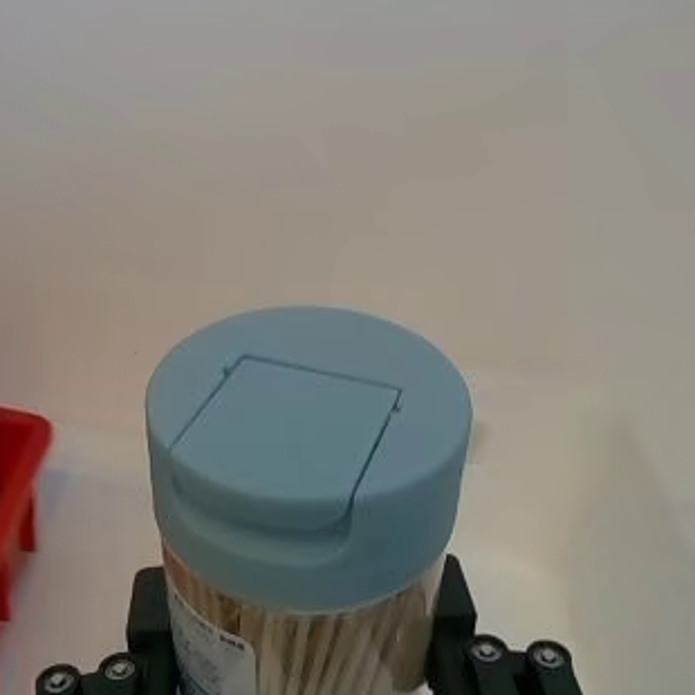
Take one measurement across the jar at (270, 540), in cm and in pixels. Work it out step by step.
Real size ≈ 4.0 cm
Edge pixels: (162, 544), (448, 535)
Size in pixels = √((448 − 162)² + (544 − 535)²) = 286 px
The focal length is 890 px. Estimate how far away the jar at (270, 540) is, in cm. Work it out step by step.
Distance from the camera = focal length × real size / size in pixels = 890 × 4.0 / 286 = 12.4 cm
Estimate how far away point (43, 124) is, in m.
0.468
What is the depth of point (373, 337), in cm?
13.8
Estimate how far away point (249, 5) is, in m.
0.433
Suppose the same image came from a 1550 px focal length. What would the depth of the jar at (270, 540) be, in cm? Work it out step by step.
Distance from the camera = focal length × real size / size in pixels = 1550 × 4.0 / 286 = 21.7 cm
